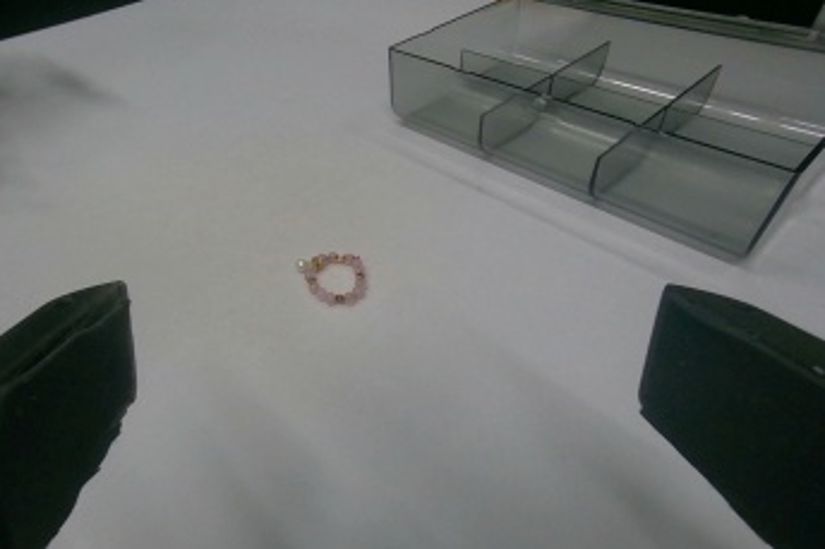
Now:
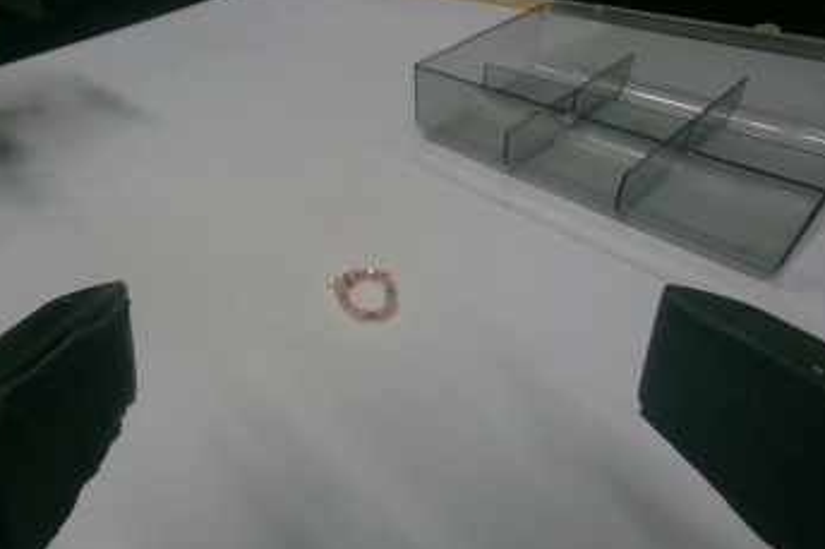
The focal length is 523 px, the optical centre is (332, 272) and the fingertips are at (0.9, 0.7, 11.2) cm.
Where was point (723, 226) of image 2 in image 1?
[695, 210]
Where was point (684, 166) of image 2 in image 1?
[658, 152]
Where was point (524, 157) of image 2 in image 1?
[499, 142]
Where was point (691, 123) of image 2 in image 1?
[666, 108]
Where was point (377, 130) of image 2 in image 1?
[352, 116]
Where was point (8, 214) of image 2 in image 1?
out of view
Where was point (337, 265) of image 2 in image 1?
[306, 248]
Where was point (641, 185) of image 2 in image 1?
[615, 170]
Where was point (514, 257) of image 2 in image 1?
[487, 242]
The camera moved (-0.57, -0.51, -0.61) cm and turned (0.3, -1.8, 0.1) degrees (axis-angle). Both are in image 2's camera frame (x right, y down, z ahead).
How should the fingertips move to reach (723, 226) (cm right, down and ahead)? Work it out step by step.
Match in image 1: (695, 210)
Lens distortion: small
With the camera's turn undone = (695, 210) rotated by (-0.3, 1.8, -0.1) degrees = (720, 211)
Parallax in y = 211 - 226 = -15 px
Pixels from centre = 211 - 272 = -61 px
Depth = (focal length * move down - pixels from centre * move ahead) / parallax = (523 * (-0.51) - (-61) * (-0.61)) / (-15) = (-266.73 - 37.21) / (-15) = -303.94 / (-15) = 20.3 cm
Right of the camera = (x - centre x) * depth / focal length = (723 - 332) * 20.3 / 523 = 15.2 cm
Down from the camera = (y - centre y) * depth / focal length = (226 - 272) * 20.3 / 523 = -1.8 cm
Offset = (right, down, depth) - fingertips = (15.2, -1.8, 20.3) - (0.9, 0.7, 11.2) = (14.3, -2.5, 9.1) cm
Would closing now pinch that exact spot? no
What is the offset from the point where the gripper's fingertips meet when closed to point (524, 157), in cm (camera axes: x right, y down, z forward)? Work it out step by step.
Match in image 1: (499, 142)
Lens distortion: small
With the camera's turn undone = (499, 142) rotated by (-0.3, 1.8, -0.1) degrees = (517, 143)
Parallax in y = 143 - 157 = -14 px
Pixels from centre = 143 - 272 = -129 px
Depth = (focal length * move down - pixels from centre * move ahead) / parallax = (523 * (-0.51) - (-129) * (-0.61)) / (-14) = (-266.73 - 78.69) / (-14) = -345.42 / (-14) = 24.7 cm
Right of the camera = (x - centre x) * depth / focal length = (524 - 332) * 24.7 / 523 = 9.1 cm
Down from the camera = (y - centre y) * depth / focal length = (157 - 272) * 24.7 / 523 = -5.4 cm
Offset = (right, down, depth) - fingertips = (9.1, -5.4, 24.7) - (0.9, 0.7, 11.2) = (8.2, -6.1, 13.5) cm
Would closing now pinch that exact spot? no
